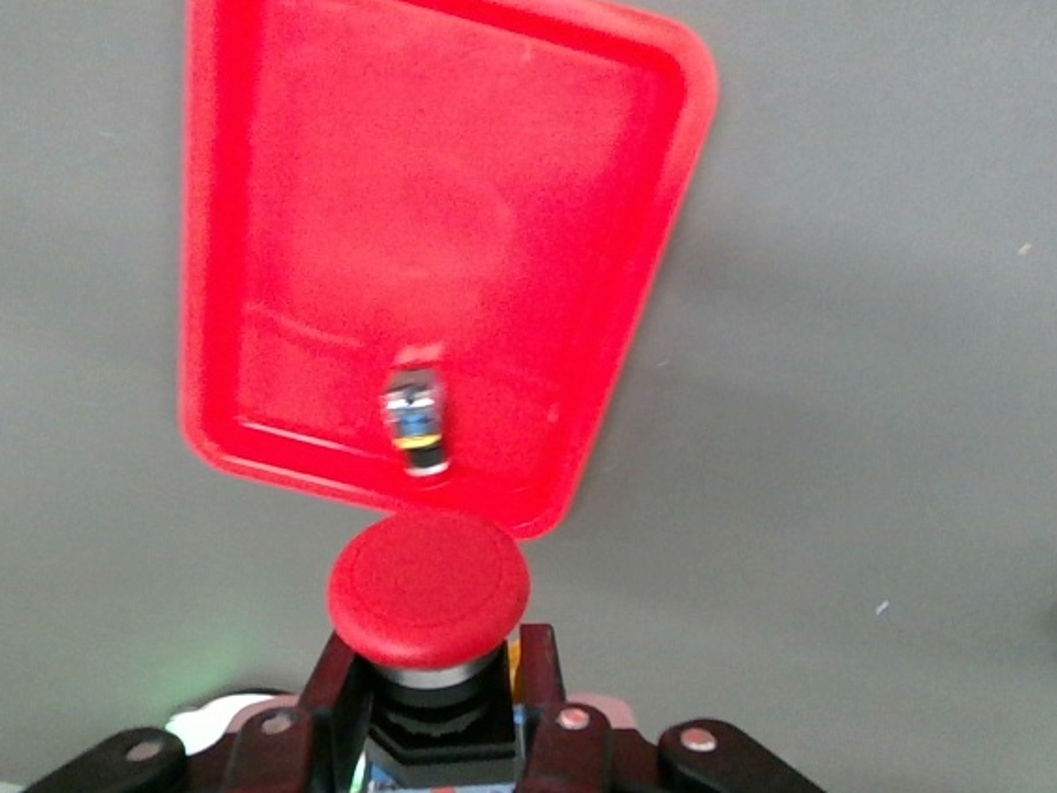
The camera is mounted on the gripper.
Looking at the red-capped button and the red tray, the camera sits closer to the red-capped button.
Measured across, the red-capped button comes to 3.8 centimeters.
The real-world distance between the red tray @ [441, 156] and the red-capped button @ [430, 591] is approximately 33.2 centimeters.
